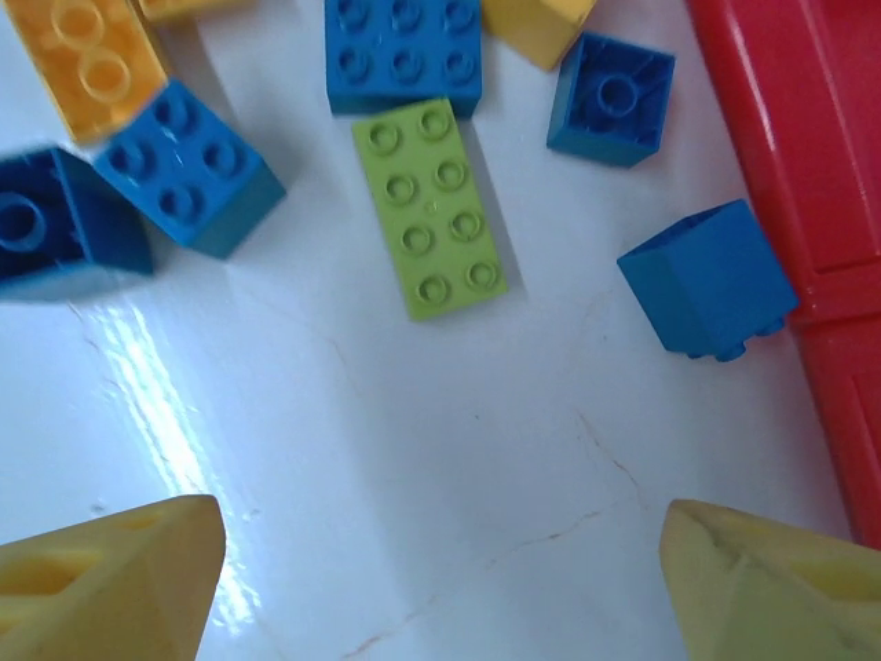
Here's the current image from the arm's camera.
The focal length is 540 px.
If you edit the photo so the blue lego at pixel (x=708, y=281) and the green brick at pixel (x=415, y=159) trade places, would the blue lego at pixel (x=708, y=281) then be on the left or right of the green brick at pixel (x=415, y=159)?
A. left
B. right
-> A
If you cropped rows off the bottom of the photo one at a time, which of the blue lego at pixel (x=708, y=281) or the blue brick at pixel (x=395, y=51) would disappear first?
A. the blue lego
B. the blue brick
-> A
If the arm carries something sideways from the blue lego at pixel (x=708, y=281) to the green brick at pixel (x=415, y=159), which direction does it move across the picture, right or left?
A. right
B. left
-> B
